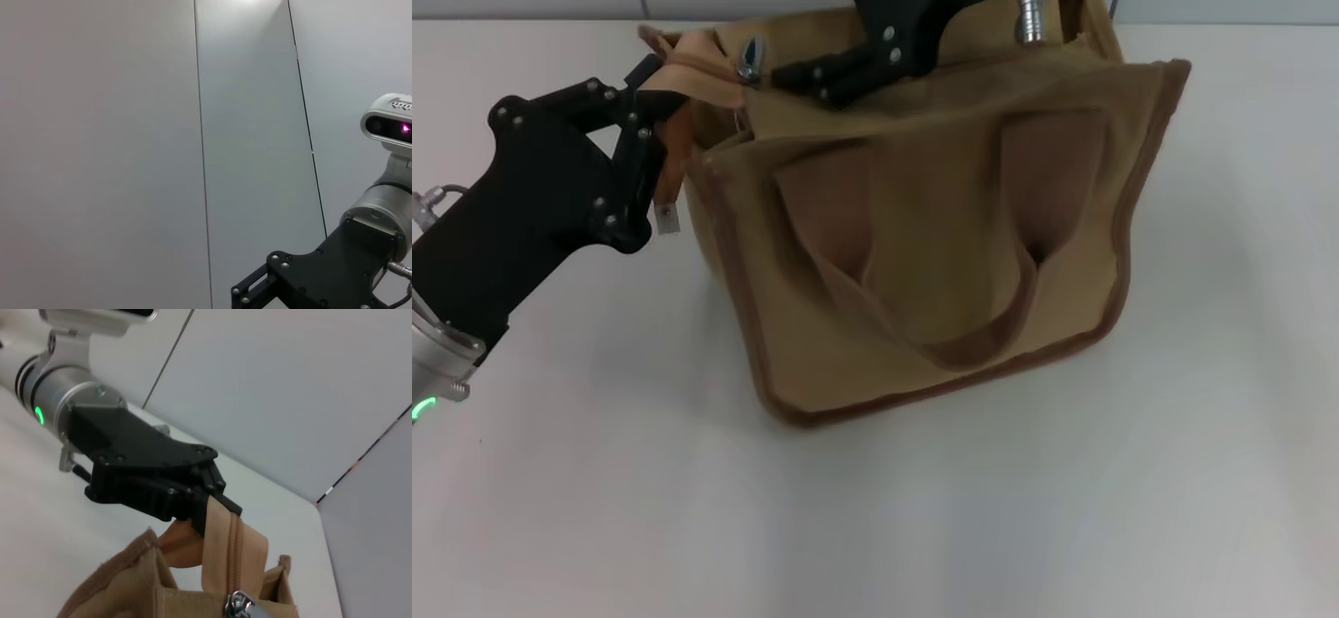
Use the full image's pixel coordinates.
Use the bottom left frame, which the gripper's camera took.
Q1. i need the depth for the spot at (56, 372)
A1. Roughly 259mm from the viewpoint.

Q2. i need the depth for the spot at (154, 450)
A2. Roughly 219mm from the viewpoint.

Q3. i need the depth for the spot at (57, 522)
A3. Roughly 443mm from the viewpoint.

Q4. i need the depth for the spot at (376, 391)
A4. Roughly 672mm from the viewpoint.

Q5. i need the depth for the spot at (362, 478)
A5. Roughly 712mm from the viewpoint.

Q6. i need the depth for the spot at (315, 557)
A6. Roughly 660mm from the viewpoint.

